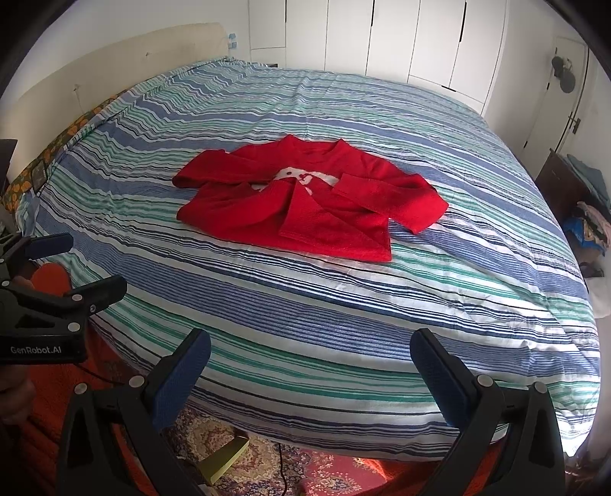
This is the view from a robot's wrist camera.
Please determine how far apart the surface at x=370, y=246 and the surface at x=443, y=319 are. [mm]
144
Which is nearer in depth, the surface at x=315, y=353 or the surface at x=315, y=423?
surface at x=315, y=423
Check which of the surface at x=443, y=319 and the surface at x=412, y=170 is farther from the camera.
surface at x=412, y=170
